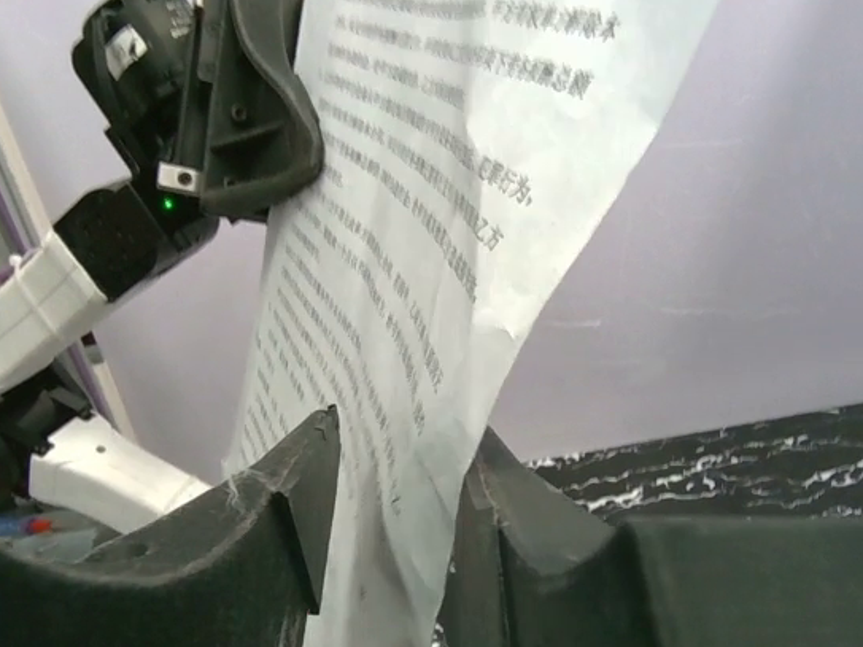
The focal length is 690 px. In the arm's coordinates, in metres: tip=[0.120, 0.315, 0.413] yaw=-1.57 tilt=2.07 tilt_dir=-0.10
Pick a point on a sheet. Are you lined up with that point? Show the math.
Sheet: at (515, 120)
Spot straight below the gripper: (389, 424)
Offset right in the picture ≈ 0.034 m
Offset up in the picture ≈ -0.011 m, after correcting for the viewing angle (in raw pixels, the point is above the landing spot)
Picture right, in the arm's axes = (cos(yaw), sin(yaw)) = (cos(-1.57), sin(-1.57)) = (0.001, -1.000)
Picture up, in the arm's axes = (-sin(yaw), cos(yaw)) = (1.000, 0.001)
Move = offset right * picture right + offset up * picture up = 0.034 * (0.001, -1.000) + (-0.011) * (1.000, 0.001) = (-0.011, -0.034) m
New position = tip + move = (0.120, 0.315) + (-0.011, -0.034) = (0.109, 0.281) m
Length of the move = sqrt((-0.011)^2 + (-0.034)^2) = 0.036 m
Lined up (within 0.02 m)? 0.036 >= 0.02, so no
